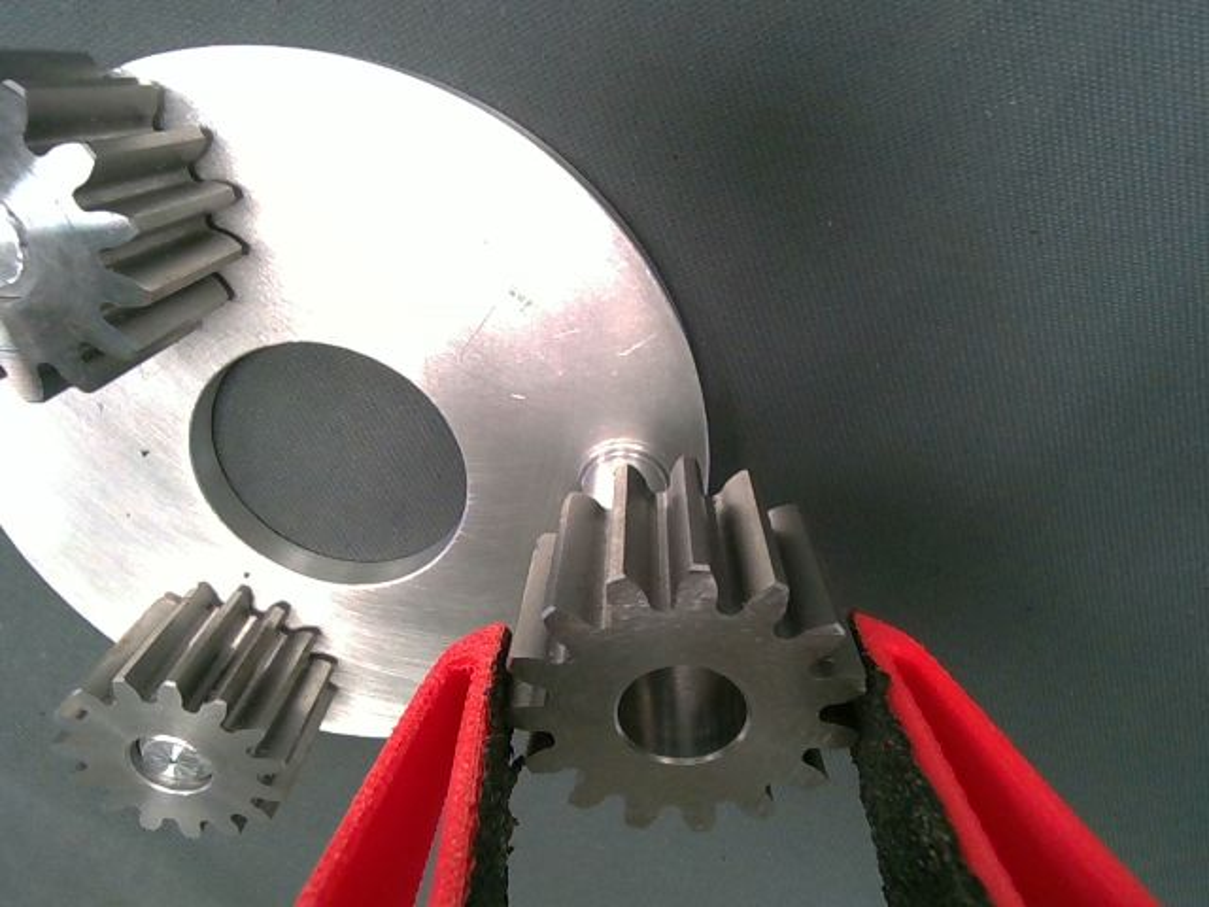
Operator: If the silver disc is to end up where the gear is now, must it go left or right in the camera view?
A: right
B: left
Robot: A
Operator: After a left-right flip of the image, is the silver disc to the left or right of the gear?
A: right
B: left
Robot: A
